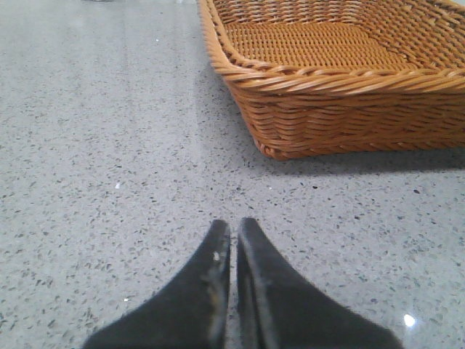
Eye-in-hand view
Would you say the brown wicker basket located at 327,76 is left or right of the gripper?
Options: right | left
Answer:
right
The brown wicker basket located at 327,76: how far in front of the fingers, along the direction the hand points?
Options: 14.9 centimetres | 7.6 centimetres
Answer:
7.6 centimetres
